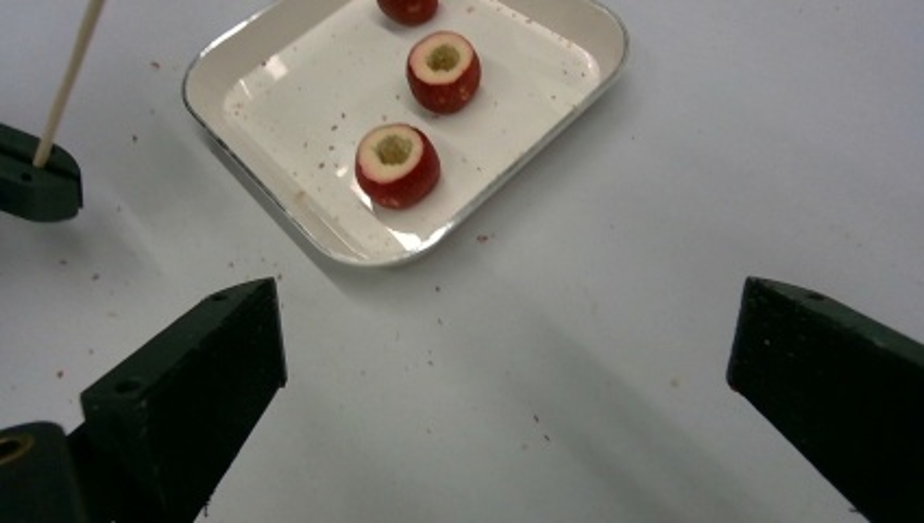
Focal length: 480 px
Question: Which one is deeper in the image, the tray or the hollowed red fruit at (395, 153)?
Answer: tray

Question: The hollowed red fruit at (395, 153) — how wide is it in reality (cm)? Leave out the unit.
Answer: 2.9

